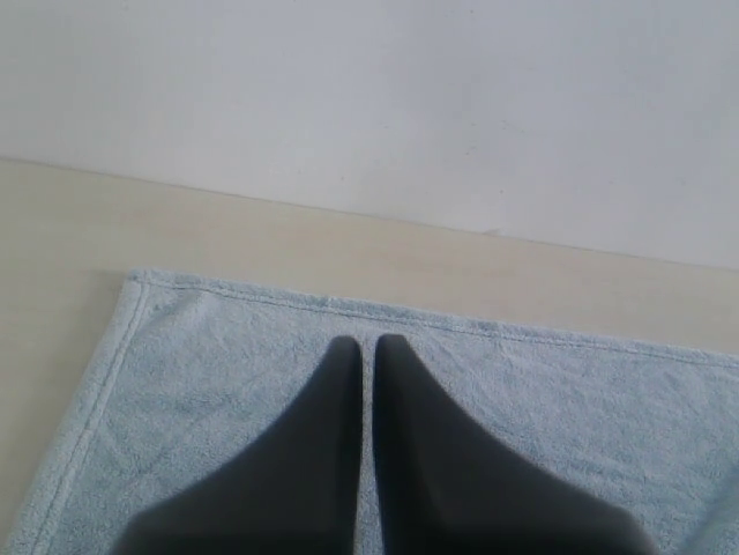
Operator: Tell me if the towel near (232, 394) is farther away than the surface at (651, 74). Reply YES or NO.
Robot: NO
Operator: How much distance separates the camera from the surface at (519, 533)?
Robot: 5.1cm
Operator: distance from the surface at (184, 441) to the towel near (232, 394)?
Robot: 5.1cm
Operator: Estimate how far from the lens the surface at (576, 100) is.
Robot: 65.9cm
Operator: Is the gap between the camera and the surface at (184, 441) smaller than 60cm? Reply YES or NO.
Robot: YES
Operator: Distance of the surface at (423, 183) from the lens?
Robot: 69.7cm
